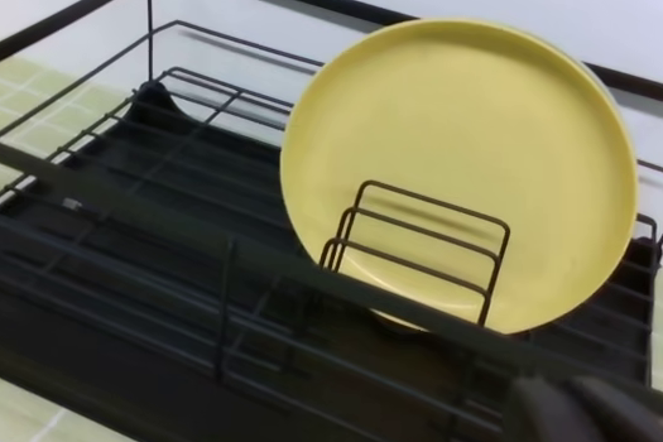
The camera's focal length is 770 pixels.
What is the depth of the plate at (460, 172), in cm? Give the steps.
Physical size ≈ 18.6 cm
Edges: (298, 102), (631, 228)
Size in pixels = √((631 − 298)² + (228 − 102)²) = 356 px
Distance = focal length × physical size ÷ size in pixels = 770 × 18.6 ÷ 356 = 40.2 cm
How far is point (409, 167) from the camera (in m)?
0.442
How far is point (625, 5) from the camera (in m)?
0.505
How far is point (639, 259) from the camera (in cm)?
55.1
